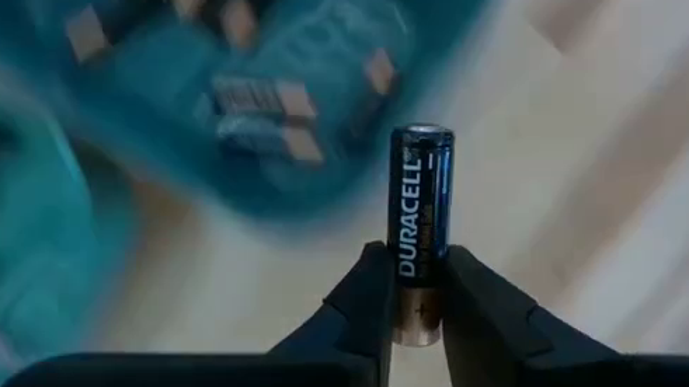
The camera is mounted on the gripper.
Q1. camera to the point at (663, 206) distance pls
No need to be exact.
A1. About 24 cm

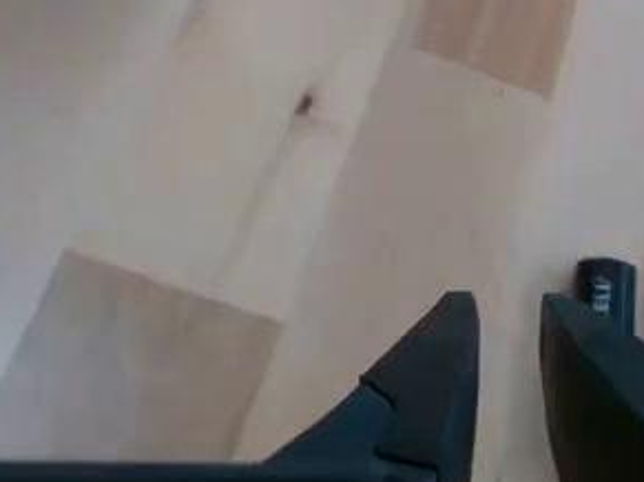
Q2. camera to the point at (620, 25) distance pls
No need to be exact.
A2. About 18 cm

